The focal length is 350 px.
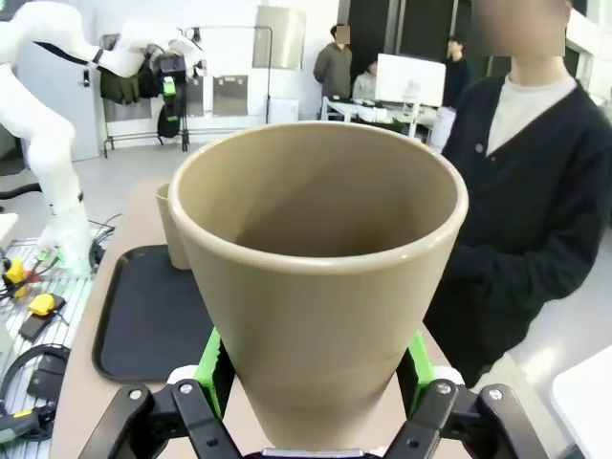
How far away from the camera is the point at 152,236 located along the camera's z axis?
29.29 inches

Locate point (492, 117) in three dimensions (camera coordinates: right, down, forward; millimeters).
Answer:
(373, -248, 596)

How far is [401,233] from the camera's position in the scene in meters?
0.118

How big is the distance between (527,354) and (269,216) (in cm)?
210.3

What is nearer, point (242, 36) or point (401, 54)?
point (242, 36)

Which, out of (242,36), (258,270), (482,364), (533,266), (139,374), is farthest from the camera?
(242,36)

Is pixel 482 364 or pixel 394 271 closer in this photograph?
pixel 394 271

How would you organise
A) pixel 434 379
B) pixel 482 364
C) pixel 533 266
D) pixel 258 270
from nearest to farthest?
pixel 258 270
pixel 434 379
pixel 533 266
pixel 482 364

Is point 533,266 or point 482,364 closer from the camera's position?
point 533,266

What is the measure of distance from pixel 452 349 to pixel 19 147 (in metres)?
5.113

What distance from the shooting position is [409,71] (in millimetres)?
2813

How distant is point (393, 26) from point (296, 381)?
4.902m

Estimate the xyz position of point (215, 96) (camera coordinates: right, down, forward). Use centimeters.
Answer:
(-111.3, -175.7, 386.3)

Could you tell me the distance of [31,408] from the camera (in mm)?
454

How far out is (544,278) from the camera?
20.50 inches

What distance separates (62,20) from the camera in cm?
57.2

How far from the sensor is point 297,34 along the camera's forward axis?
3689 mm

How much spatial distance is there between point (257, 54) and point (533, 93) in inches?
152.95

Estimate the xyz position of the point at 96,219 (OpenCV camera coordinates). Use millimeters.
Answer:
(-1687, -169, 2411)

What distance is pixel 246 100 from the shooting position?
3.986 m

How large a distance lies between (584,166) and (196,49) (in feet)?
3.001

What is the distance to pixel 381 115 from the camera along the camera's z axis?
2871 mm

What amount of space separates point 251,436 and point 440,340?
0.539m
